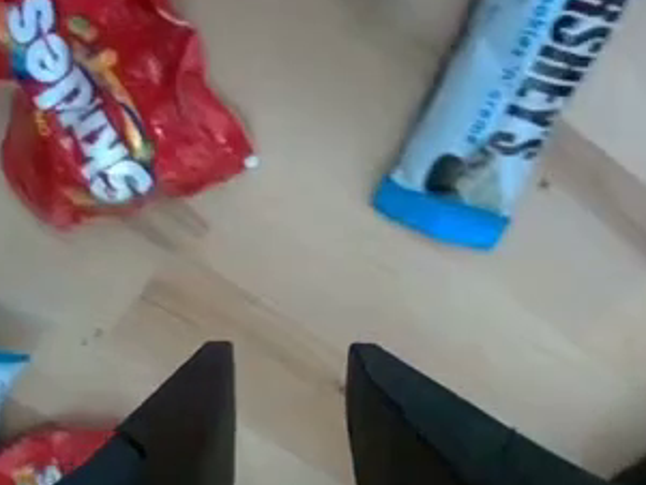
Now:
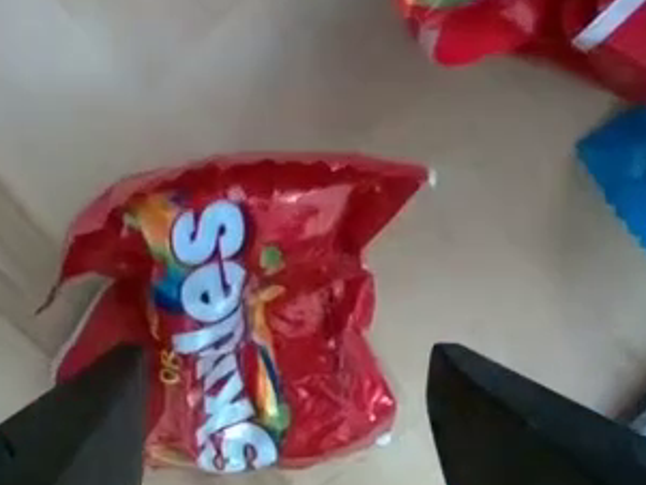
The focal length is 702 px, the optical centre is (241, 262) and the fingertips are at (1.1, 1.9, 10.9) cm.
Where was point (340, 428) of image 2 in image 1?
[199, 154]
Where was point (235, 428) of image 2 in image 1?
[116, 165]
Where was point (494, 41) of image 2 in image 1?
out of view
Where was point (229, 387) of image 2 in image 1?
[105, 136]
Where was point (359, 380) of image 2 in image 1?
[204, 114]
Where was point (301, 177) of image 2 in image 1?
out of view
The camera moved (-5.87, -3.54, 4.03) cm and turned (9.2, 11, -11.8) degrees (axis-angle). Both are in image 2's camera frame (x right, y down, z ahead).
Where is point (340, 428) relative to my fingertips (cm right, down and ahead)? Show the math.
Match in image 1: (199, 154)
Lens distortion: small
Corrected for the turn = (199, 154) rotated by (-9.2, -11, 11.8) degrees = (75, 245)
Disparity in x = 75 − 340 = -265 px
Pixels from centre = 75 − 241 = -166 px
Depth = (focal length × move right − pixels from centre × move ahead) ÷ disparity = (702 × (-5.87) − (-166) × 4.03) ÷ (-265) = (-4120.74 − (-668.98)) ÷ (-265) = -3451.76 ÷ (-265) = 13.0 cm
Right of the camera = (x − centre x) × depth ÷ focal length = (340 − 241) × 13.0 ÷ 702 = 1.8 cm
Down from the camera = (y − centre y) × depth ÷ focal length = (428 − 262) × 13.0 ÷ 702 = 3.1 cm
From the fingertips = (right, down, depth) − fingertips = (1.8, 3.1, 13.0) − (1.1, 1.9, 10.9) = (0.7, 1.2, 2.1) cm
Between the fingers? no
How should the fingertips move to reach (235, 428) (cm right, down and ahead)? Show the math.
Match in image 1: (116, 165)
Lens distortion: small
Corrected for the turn = (116, 165) rotated by (-9.2, -11, 11.8) degrees = (-14, 237)
Disparity in x = -14 − 235 = -249 px
Pixels from centre = -14 − 241 = -255 px
Depth = (focal length × move right − pixels from centre × move ahead) ÷ disparity = (702 × (-5.87) − (-255) × 4.03) ÷ (-249) = (-4120.74 − (-1027.65)) ÷ (-249) = -3093.09 ÷ (-249) = 12.4 cm
Right of the camera = (x − centre x) × depth ÷ focal length = (235 − 241) × 12.4 ÷ 702 = -0.1 cm
Down from the camera = (y − centre y) × depth ÷ focal length = (428 − 262) × 12.4 ÷ 702 = 2.9 cm
From the fingertips = (right, down, depth) − fingertips = (-0.1, 2.9, 12.4) − (1.1, 1.9, 10.9) = (-1.2, 1.0, 1.5) cm
Between the fingers? maybe
